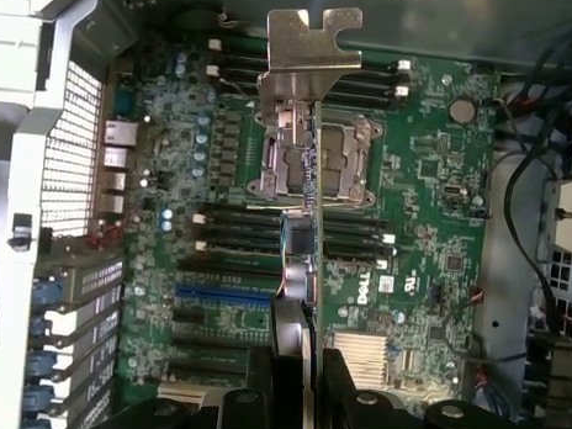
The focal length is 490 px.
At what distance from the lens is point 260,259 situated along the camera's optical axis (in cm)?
38.9

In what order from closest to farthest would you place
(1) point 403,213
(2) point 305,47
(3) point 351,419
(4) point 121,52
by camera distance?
(3) point 351,419 < (2) point 305,47 < (4) point 121,52 < (1) point 403,213

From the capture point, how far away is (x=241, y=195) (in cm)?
38.8

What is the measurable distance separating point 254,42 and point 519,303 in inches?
12.07

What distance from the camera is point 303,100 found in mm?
157

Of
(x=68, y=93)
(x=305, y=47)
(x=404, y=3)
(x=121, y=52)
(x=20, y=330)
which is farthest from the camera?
(x=121, y=52)

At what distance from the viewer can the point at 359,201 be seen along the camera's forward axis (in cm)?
38.9

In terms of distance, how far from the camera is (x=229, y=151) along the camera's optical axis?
1.254 feet

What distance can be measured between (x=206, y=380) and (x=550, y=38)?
13.90 inches

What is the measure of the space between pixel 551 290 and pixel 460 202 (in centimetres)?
10.2

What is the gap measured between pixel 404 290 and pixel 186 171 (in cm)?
20.0

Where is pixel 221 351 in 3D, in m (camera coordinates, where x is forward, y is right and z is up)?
(0.390, -0.052, -0.111)

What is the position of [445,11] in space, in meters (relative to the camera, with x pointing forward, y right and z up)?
(0.310, 0.100, 0.127)

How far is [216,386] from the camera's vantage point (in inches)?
15.33

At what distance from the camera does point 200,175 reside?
1.257 feet

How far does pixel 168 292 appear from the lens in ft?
1.27

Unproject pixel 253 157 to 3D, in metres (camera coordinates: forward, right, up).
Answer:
(0.387, -0.026, 0.045)

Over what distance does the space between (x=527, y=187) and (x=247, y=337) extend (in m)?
0.26

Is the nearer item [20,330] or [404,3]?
[20,330]

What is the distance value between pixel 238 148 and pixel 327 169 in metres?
0.07

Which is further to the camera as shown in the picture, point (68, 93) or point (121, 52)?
point (121, 52)

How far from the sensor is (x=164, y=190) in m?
0.38

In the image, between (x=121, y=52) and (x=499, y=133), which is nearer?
(x=121, y=52)
